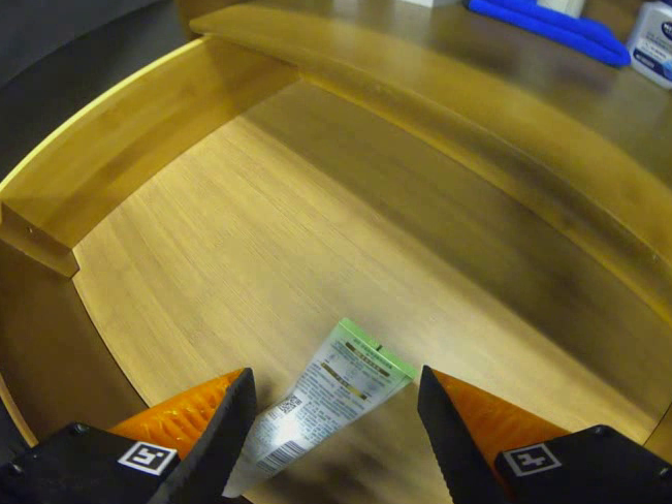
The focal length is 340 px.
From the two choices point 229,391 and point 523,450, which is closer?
point 523,450

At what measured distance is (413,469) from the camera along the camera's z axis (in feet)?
0.497

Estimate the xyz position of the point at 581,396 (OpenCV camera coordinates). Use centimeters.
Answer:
(16.1, 11.1, 15.9)

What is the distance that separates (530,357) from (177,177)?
29.9 centimetres

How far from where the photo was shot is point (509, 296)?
19.3 cm

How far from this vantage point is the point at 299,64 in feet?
0.521

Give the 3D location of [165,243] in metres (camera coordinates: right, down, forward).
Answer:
(-0.124, -0.007, 0.225)

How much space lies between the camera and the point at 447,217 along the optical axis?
221 mm

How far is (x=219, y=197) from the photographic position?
0.238 metres

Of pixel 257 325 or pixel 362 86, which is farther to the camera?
pixel 257 325

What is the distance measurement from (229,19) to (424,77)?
17.8cm

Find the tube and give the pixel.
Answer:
(323, 401)

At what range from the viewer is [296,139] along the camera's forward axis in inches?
10.23

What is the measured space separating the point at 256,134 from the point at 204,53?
9.5 cm

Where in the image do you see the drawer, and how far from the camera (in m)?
[256,272], 0.211 m

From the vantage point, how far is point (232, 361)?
187 mm

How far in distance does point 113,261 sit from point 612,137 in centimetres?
33.5

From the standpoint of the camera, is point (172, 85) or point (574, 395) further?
point (172, 85)

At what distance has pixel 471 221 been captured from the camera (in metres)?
0.219
